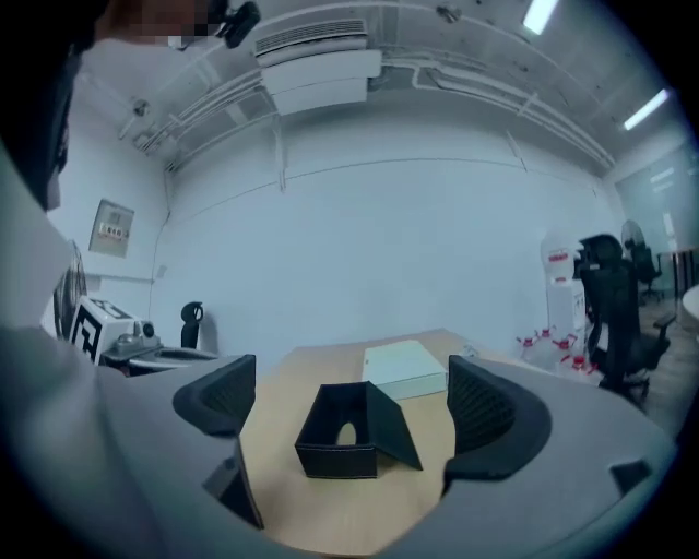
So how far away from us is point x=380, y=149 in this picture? 48.4 inches.
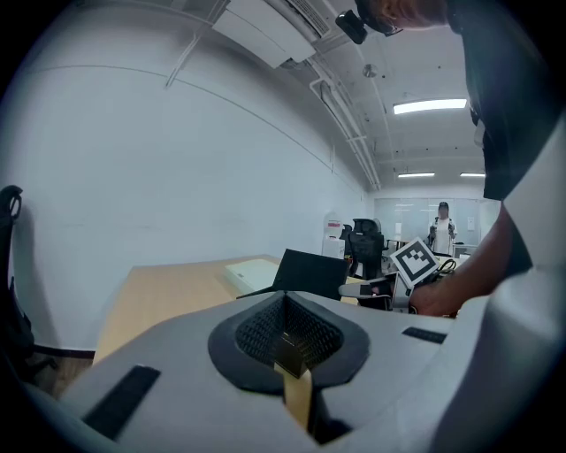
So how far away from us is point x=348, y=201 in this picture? 114.4 inches.
